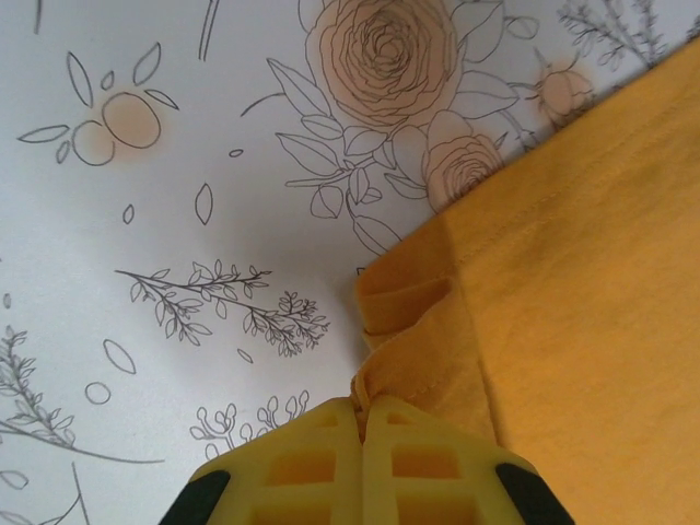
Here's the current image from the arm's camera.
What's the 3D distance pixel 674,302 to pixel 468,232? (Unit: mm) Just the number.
95
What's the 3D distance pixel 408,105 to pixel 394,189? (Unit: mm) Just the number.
23
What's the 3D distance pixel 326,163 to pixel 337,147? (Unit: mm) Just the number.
5
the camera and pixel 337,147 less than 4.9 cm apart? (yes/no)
no
